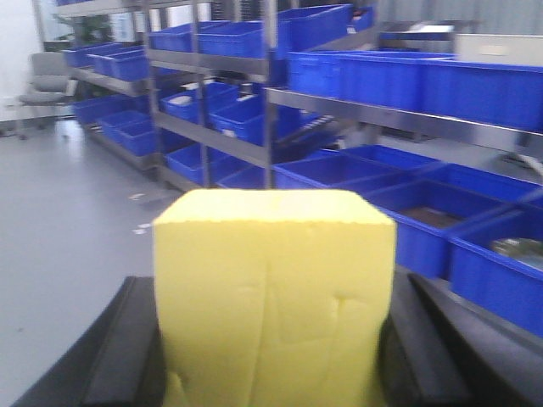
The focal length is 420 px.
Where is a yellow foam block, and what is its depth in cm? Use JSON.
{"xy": [274, 297], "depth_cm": 8.7}
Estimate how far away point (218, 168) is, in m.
2.747
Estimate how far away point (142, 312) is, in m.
0.092
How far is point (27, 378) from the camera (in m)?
1.463
